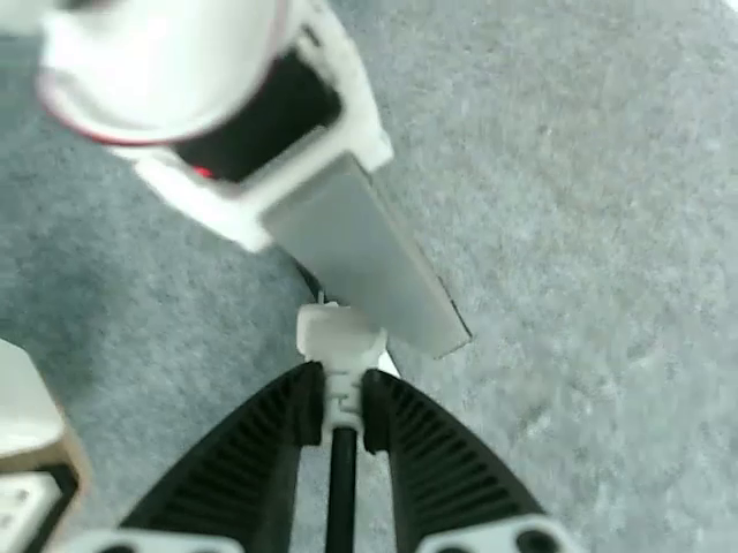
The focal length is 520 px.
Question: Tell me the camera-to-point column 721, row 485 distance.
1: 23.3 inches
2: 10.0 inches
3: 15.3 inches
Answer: 2: 10.0 inches

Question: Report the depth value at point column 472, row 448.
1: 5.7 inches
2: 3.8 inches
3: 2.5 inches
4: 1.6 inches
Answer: 2: 3.8 inches

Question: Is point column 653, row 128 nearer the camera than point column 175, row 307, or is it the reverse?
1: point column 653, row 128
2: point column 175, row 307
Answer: 2: point column 175, row 307

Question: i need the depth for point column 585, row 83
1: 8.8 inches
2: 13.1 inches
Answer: 2: 13.1 inches

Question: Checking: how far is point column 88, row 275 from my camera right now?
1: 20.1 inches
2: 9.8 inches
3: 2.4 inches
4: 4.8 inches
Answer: 2: 9.8 inches

